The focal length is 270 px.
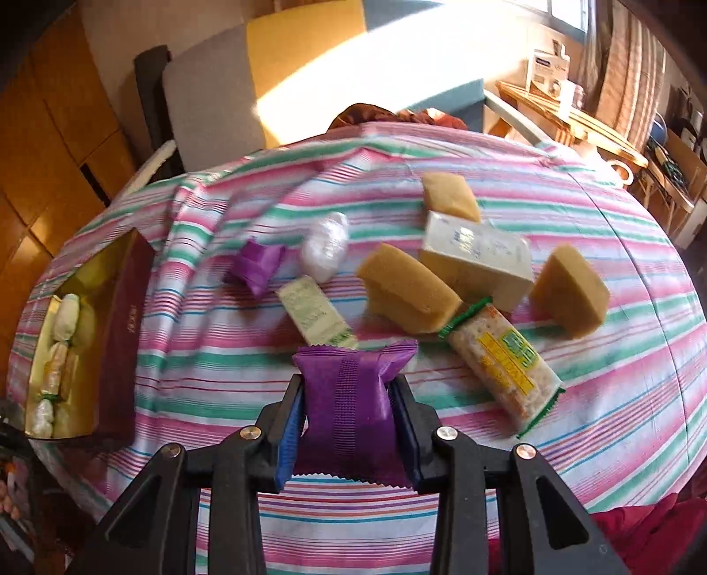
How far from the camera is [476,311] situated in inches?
8.04

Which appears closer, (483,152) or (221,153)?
(483,152)

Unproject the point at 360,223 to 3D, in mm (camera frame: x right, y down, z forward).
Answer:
(14, -96, 295)

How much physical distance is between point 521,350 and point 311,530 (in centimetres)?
20.5

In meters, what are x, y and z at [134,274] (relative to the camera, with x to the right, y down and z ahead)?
(-0.265, -0.043, 0.259)

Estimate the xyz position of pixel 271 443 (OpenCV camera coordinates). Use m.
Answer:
(-0.023, 0.041, 0.074)

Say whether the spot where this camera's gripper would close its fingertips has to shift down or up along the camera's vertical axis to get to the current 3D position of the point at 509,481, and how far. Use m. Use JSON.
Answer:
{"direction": "down", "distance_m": 0.017}

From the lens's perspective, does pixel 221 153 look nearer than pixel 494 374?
No

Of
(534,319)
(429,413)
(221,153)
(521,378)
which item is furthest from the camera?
(221,153)

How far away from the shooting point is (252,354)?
22.2 centimetres

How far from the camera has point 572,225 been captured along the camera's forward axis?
0.269 metres

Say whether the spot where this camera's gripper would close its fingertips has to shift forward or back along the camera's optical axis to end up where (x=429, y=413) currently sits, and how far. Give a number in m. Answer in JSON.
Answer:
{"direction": "back", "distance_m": 0.039}

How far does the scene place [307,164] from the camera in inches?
13.72

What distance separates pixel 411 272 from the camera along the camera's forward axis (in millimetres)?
182

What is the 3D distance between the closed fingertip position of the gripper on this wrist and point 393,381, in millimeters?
26

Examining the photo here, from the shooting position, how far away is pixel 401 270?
0.184 meters

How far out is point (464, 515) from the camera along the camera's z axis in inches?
1.79

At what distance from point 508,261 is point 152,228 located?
50.9cm

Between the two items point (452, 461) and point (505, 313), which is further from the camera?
point (505, 313)

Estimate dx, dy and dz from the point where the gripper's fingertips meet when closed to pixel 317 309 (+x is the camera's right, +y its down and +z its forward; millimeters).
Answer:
(-24, -36, 76)

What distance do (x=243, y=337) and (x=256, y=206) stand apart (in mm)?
193

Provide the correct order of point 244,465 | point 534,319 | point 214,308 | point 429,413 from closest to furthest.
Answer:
point 244,465
point 429,413
point 534,319
point 214,308

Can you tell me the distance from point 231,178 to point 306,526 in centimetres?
45.3

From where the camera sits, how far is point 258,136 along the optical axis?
2.527ft

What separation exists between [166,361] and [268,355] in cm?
11.9

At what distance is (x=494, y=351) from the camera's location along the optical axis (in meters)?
0.182

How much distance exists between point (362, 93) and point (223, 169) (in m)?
0.543
